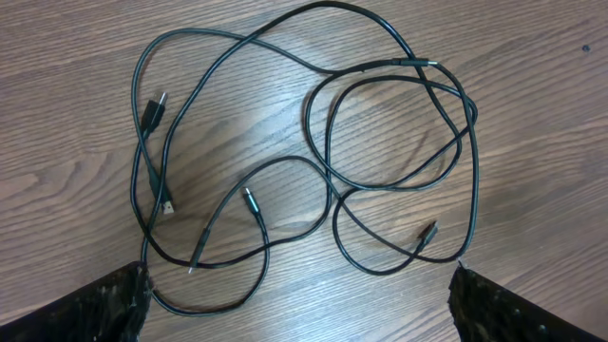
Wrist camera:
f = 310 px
The scene depth at point (140, 122) is 30 cm.
Point (248, 194) lies at roughly 32 cm from the camera.
The actual distance between point (457, 37) and point (140, 122) is close to 35 cm.
